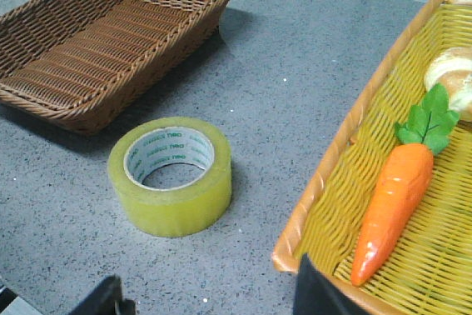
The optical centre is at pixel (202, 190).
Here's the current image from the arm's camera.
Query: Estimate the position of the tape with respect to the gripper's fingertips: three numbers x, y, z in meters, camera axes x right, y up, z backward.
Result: (-0.019, 0.015, -0.226)
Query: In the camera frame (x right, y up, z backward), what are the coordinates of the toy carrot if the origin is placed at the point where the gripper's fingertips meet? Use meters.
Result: (0.160, 0.041, -0.218)
